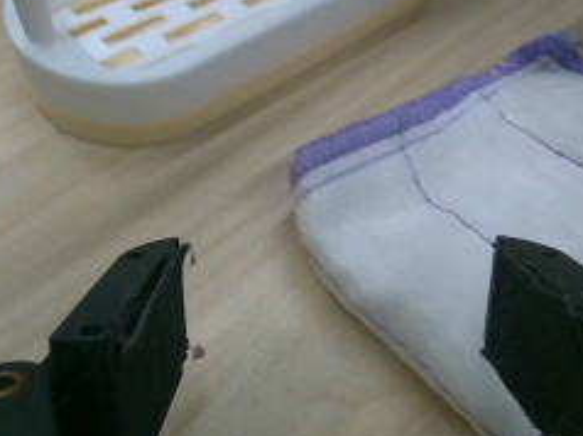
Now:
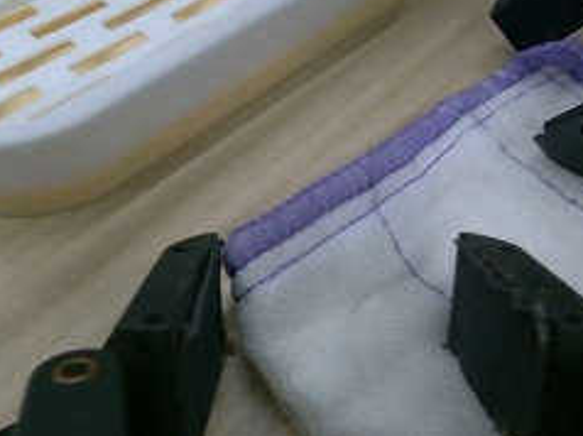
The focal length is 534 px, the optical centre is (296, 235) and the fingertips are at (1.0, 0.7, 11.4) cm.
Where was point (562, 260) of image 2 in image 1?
[547, 198]
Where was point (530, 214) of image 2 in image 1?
[524, 164]
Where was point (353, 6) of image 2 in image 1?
[386, 4]
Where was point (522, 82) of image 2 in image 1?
[521, 70]
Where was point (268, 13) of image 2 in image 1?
[317, 5]
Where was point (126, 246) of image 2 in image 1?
[202, 174]
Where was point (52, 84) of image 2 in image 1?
[151, 46]
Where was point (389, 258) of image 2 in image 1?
[410, 185]
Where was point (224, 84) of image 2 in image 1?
[282, 57]
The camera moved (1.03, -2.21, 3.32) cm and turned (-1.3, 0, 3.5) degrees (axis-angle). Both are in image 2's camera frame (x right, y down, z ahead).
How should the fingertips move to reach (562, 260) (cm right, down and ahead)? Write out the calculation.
Same point in image 1: (547, 198)
Lens distortion: small
Without the rotation = (547, 198) rotated by (1.3, 0, -3.5) degrees = (544, 171)
Shift in y = 171 - 260 = -89 px
Pixels from centre = 171 - 235 = -64 px
Depth = (focal length · move down - pixels from centre · move ahead) / shift = (534 · (-2.21) - (-64) · 3.32) / (-89) = (-1180.14 - (-212.48)) / (-89) = -967.66 / (-89) = 10.9 cm
Right of the camera = (x - centre x) · depth / focal length = (562 - 296) · 10.9 / 534 = 5.4 cm
Down from the camera = (y - centre y) · depth / focal length = (260 - 235) · 10.9 / 534 = 0.5 cm
Offset = (right, down, depth) - fingertips = (5.4, 0.5, 10.9) - (1.0, 0.7, 11.4) = (4.4, -0.2, -0.5) cm
Between the fingers? maybe
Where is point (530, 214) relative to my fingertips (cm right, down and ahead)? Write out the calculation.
Same point in image 1: (524, 164)
Lens distortion: small
Without the rotation = (524, 164) rotated by (1.3, 0, -3.5) degrees = (520, 138)
Shift in y = 138 - 214 = -76 px
Pixels from centre = 138 - 235 = -97 px
Depth = (focal length · move down - pixels from centre · move ahead) / shift = (534 · (-2.21) - (-97) · 3.32) / (-76) = (-1180.14 - (-322.04)) / (-76) = -858.1 / (-76) = 11.3 cm
Right of the camera = (x - centre x) · depth / focal length = (530 - 296) · 11.3 / 534 = 5.0 cm
Down from the camera = (y - centre y) · depth / focal length = (214 - 235) · 11.3 / 534 = -0.4 cm
Offset = (right, down, depth) - fingertips = (5.0, -0.4, 11.3) - (1.0, 0.7, 11.4) = (4.0, -1.1, -0.1) cm
Between the fingers? maybe
